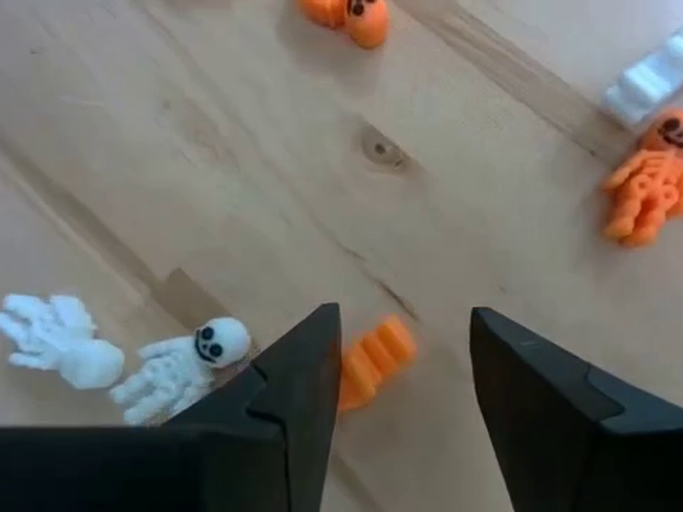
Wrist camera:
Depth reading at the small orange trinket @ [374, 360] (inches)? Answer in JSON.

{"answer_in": 4.4}

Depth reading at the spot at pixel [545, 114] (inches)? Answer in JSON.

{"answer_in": 4.8}

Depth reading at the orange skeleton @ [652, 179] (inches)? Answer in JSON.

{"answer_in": 4.1}

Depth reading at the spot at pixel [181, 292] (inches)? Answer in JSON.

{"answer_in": 5.0}

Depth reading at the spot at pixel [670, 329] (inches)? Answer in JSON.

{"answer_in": 4.3}

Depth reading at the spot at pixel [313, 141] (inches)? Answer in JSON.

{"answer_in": 5.1}

